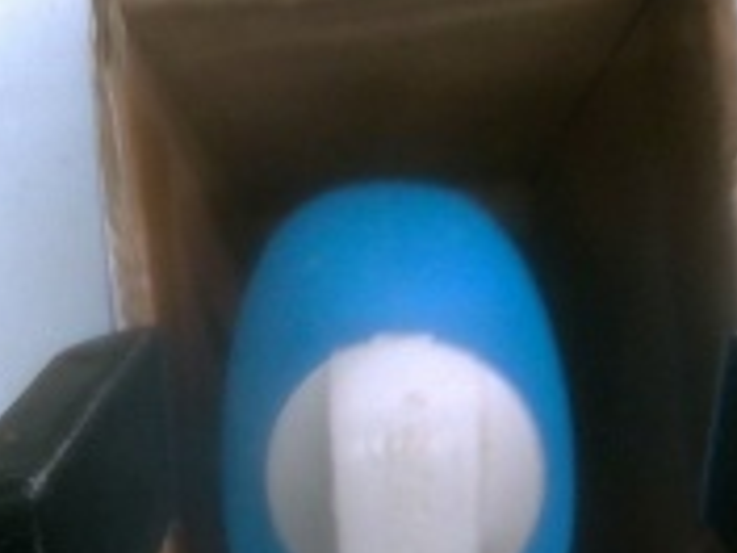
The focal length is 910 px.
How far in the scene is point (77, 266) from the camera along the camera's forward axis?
12.16 inches

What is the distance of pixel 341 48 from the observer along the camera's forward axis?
16.3 centimetres

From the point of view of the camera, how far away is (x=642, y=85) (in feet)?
0.561

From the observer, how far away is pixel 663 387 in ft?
0.553

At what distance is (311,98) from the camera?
183 millimetres

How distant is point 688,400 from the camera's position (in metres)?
0.157

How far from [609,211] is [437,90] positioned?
44 mm

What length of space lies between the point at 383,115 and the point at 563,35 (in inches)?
1.66

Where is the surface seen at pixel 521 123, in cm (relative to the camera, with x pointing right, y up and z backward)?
(3.4, 3.4, -21.0)

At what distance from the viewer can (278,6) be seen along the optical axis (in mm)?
147

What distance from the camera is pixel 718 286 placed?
0.479ft

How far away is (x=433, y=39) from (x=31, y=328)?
198mm

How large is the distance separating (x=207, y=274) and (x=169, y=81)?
42 mm

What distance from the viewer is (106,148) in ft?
0.471

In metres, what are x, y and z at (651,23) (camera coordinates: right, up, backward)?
(0.049, 0.044, -0.164)

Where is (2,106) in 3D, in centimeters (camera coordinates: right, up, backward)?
(-12.8, 5.8, -32.0)

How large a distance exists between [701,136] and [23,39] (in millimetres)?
254
